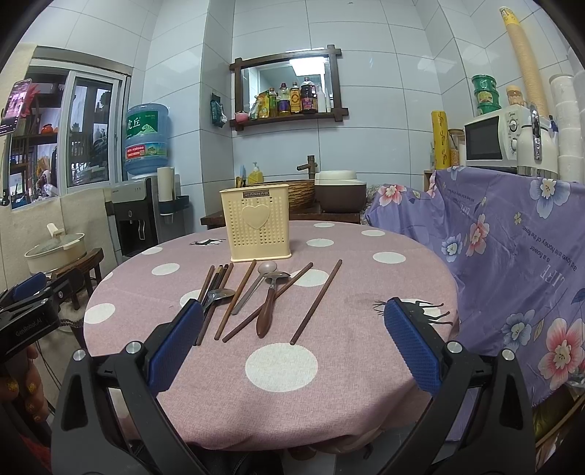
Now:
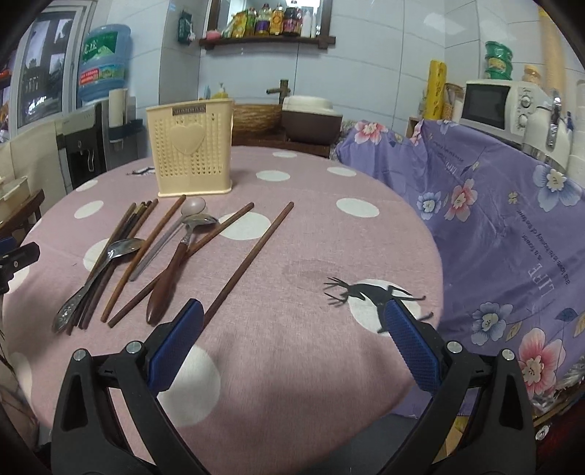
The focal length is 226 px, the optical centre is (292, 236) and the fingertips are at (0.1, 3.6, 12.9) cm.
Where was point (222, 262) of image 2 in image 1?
[301, 300]
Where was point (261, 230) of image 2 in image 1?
[323, 280]
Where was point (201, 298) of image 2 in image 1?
[293, 320]
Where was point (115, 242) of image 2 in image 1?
[208, 291]
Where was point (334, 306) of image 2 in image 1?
[382, 315]
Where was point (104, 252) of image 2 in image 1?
[200, 298]
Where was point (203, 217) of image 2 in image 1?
[278, 273]
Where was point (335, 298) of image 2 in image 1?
[381, 311]
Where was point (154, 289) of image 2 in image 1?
[260, 315]
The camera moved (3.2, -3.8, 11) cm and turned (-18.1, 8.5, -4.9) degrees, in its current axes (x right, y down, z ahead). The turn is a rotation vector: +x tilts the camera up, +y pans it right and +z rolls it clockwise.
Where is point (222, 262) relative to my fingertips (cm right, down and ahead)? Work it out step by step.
Same point in image 1: (301, 300)
Lens distortion: too large to triangulate
Depth ≈ 21.8 cm
Right of the camera ≈ -7.1 cm
Down from the camera ≈ 2.7 cm
From the fingertips = (right, down, depth) - fingertips = (-7.1, 2.7, 21.8) - (0.1, 3.6, 12.9) = (-7.2, -0.9, 8.9) cm
Between the fingers? no
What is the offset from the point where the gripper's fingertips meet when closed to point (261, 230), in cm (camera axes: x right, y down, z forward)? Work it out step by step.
Same point in image 1: (323, 280)
Lens distortion: small
Corrected for the turn = (323, 280) rotated by (18.1, -8.5, 4.9) degrees = (288, 209)
Disparity in x = 288 - 261 = 27 px
Pixels from centre = 288 - 292 = -4 px
Depth = (focal length * move right - pixels from centre * move ahead) / disparity = (226 * 3.2 - (-4) * 11) / 27 = (723.2 - (-44)) / 27 = 767.2 / 27 = 28.4 cm
Right of the camera = (x - centre x) * depth / focal length = (261 - 292) * 28.4 / 226 = -3.9 cm
Down from the camera = (y - centre y) * depth / focal length = (230 - 236) * 28.4 / 226 = -0.8 cm
From the fingertips = (right, down, depth) - fingertips = (-3.9, -0.8, 28.4) - (0.1, 3.6, 12.9) = (-4.0, -4.4, 15.5) cm
Between the fingers? no
